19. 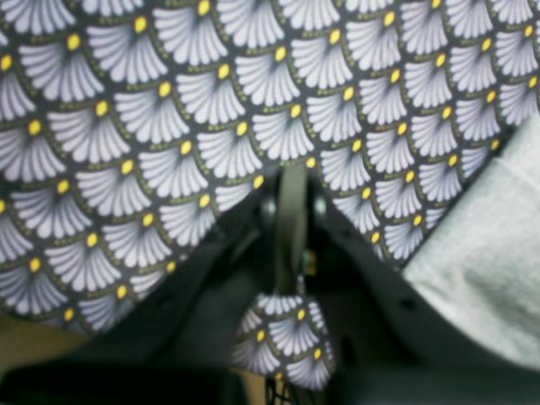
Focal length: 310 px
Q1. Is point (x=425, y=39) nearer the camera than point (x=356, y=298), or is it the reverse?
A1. point (x=356, y=298)

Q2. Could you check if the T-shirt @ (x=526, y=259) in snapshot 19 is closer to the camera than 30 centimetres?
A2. Yes.

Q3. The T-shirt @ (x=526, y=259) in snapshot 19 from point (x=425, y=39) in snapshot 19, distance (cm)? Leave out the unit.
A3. 13.2

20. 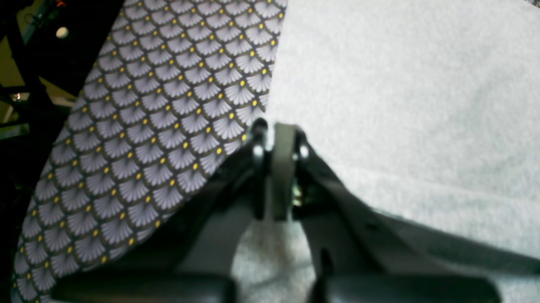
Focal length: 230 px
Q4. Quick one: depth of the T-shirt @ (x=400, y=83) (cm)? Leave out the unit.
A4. 22.6

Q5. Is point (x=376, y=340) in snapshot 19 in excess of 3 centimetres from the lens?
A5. Yes.

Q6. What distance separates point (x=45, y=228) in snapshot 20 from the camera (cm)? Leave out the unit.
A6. 23.1

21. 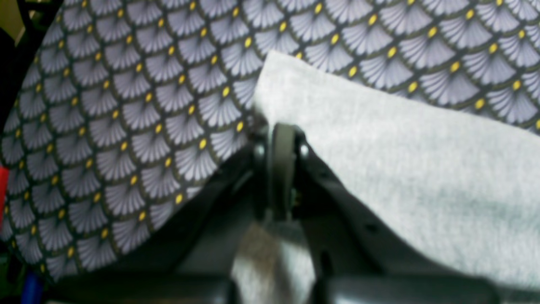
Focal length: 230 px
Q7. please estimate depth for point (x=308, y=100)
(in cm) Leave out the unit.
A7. 14.8

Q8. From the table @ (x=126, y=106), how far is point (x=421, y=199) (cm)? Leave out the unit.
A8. 21.4

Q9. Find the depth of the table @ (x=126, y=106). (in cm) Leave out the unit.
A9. 17.5

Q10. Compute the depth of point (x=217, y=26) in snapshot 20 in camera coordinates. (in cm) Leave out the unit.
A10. 28.2

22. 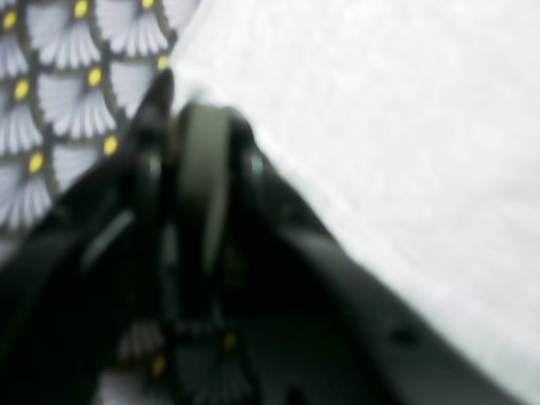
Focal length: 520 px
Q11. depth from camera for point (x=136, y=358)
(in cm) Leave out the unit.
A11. 18.6

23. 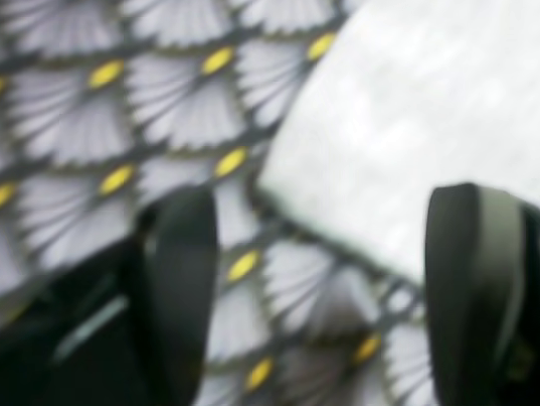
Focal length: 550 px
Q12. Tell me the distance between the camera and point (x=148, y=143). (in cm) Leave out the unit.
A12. 14.7

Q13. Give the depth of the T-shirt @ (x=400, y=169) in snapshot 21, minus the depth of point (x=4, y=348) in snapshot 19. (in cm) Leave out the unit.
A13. -82.0

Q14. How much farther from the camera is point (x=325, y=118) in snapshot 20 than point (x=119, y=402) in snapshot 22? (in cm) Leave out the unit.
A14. 4.4

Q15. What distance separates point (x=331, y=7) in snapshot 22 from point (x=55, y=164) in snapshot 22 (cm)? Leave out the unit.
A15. 13.9

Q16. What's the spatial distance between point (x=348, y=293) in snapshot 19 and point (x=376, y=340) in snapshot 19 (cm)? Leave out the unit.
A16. 1.4

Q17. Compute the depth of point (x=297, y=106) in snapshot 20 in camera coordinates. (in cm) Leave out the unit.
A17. 23.5

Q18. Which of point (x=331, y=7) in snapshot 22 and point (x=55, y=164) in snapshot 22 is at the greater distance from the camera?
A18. point (x=331, y=7) in snapshot 22

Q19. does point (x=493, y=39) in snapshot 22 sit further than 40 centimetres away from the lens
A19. No.

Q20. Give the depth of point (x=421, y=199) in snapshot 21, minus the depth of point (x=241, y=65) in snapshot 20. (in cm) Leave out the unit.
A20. -12.4

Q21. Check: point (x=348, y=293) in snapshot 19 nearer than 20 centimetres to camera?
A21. Yes.

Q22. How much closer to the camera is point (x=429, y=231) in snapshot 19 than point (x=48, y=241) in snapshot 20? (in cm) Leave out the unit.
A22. 4.6

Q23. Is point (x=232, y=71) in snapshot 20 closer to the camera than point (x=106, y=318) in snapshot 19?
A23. No.

